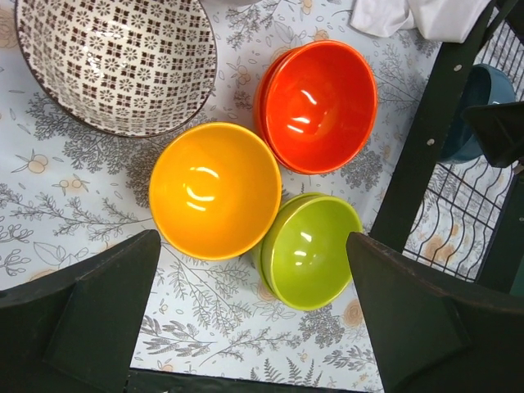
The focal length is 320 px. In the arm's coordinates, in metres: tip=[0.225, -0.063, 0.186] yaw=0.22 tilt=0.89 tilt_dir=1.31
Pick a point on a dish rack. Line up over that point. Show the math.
Dish rack: pixel (435, 200)
Spot straight below the gripper: (174, 203)
Error right in the picture: about 0.399 m
Error up in the picture: about -0.021 m
Picture right, in the arm's axes = (cos(yaw), sin(yaw)) = (cos(0.22), sin(0.22)) = (0.976, 0.218)
Picture up, in the arm's axes = (-sin(yaw), cos(yaw)) = (-0.218, 0.976)
Move = error right * picture right + error up * picture up = 0.399 * (0.976, 0.218) + (-0.021) * (-0.218, 0.976) = (0.394, 0.066) m
Target = tip + move = (0.225, -0.063) + (0.394, 0.066) = (0.619, 0.003) m
Distance to move = sqrt(0.394^2 + 0.066^2) = 0.399 m
Already lined up (within 0.02 m)? 0.399 >= 0.02, so no
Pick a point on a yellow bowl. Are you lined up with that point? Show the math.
Yellow bowl: pixel (215, 186)
Spot straight below the gripper: (174, 203)
Error right in the picture: about 0.042 m
Error up in the picture: about 0.012 m
Picture right, in the arm's axes = (cos(yaw), sin(yaw)) = (cos(0.22), sin(0.22)) = (0.976, 0.218)
Picture up, in the arm's axes = (-sin(yaw), cos(yaw)) = (-0.218, 0.976)
Move = error right * picture right + error up * picture up = 0.042 * (0.976, 0.218) + 0.012 * (-0.218, 0.976) = (0.038, 0.021) m
Target = tip + move = (0.225, -0.063) + (0.038, 0.021) = (0.263, -0.042) m
Distance to move = sqrt(0.038^2 + 0.021^2) = 0.043 m
Lined up (within 0.02 m)? 0.043 >= 0.02, so no
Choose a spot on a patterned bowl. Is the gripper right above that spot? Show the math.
Patterned bowl: pixel (128, 65)
Spot straight below the gripper: (174, 203)
Error right in the picture: about -0.032 m
Error up in the picture: about 0.106 m
Picture right, in the arm's axes = (cos(yaw), sin(yaw)) = (cos(0.22), sin(0.22)) = (0.976, 0.218)
Picture up, in the arm's axes = (-sin(yaw), cos(yaw)) = (-0.218, 0.976)
Move = error right * picture right + error up * picture up = -0.032 * (0.976, 0.218) + 0.106 * (-0.218, 0.976) = (-0.054, 0.096) m
Target = tip + move = (0.225, -0.063) + (-0.054, 0.096) = (0.171, 0.033) m
Distance to move = sqrt((-0.054)^2 + 0.096^2) = 0.110 m
Lined up (within 0.02 m)? 0.110 >= 0.02, so no
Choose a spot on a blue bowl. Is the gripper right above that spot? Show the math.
Blue bowl: pixel (488, 86)
Spot straight below the gripper: (174, 203)
Error right in the picture: about 0.336 m
Error up in the picture: about 0.120 m
Picture right, in the arm's axes = (cos(yaw), sin(yaw)) = (cos(0.22), sin(0.22)) = (0.976, 0.218)
Picture up, in the arm's axes = (-sin(yaw), cos(yaw)) = (-0.218, 0.976)
Move = error right * picture right + error up * picture up = 0.336 * (0.976, 0.218) + 0.120 * (-0.218, 0.976) = (0.302, 0.190) m
Target = tip + move = (0.225, -0.063) + (0.302, 0.190) = (0.527, 0.127) m
Distance to move = sqrt(0.302^2 + 0.190^2) = 0.357 m
Lined up (within 0.02 m)? 0.357 >= 0.02, so no
